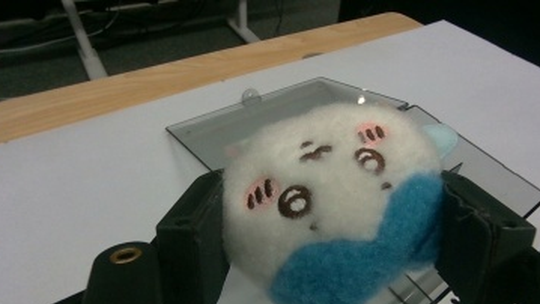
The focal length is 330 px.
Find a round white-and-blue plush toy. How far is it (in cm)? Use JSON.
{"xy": [334, 191], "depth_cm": 6.7}
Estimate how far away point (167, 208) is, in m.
0.243
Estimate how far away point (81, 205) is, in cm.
23.7
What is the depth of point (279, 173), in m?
0.073
